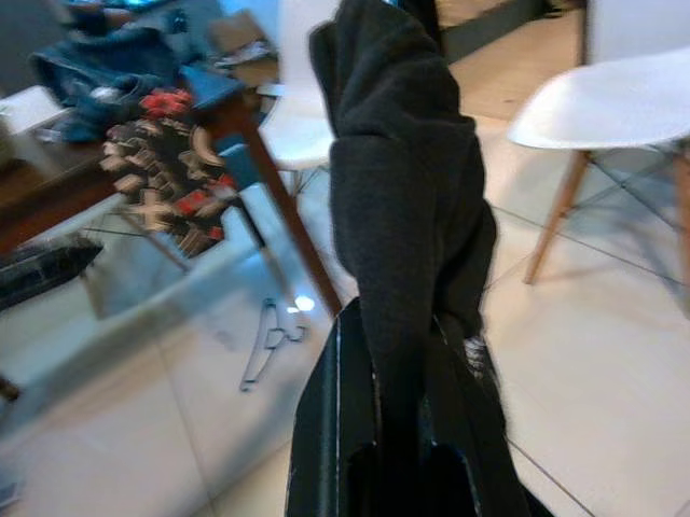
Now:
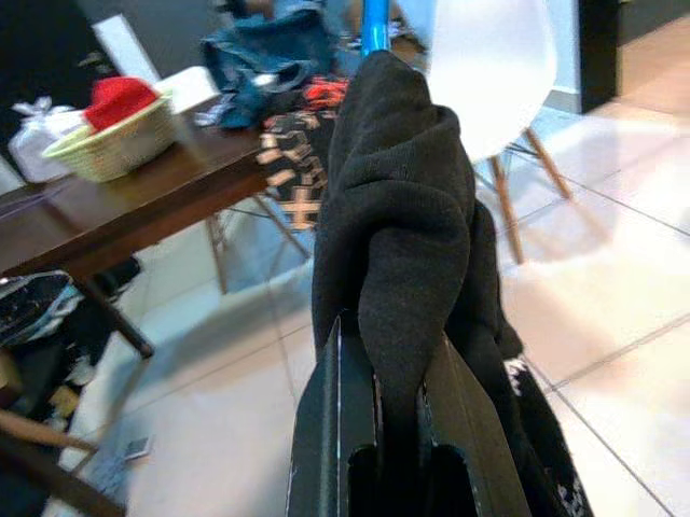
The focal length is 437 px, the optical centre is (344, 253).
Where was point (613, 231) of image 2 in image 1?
hidden
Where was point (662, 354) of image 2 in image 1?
hidden
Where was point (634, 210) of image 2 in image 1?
hidden
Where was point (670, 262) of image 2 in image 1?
hidden
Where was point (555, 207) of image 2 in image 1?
hidden
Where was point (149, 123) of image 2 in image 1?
out of view
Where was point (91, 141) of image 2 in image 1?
out of view
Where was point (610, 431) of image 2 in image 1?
hidden
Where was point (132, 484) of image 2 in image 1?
out of view
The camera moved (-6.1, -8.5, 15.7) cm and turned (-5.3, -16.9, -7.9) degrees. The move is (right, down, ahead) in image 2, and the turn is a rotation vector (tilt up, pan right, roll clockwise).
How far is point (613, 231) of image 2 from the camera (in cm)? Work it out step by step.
In image 1: hidden, so can't triangulate
Depth by eye ~ 114.6 cm
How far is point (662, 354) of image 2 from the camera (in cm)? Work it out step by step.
In image 1: hidden, so can't triangulate
Depth by eye ~ 85.1 cm
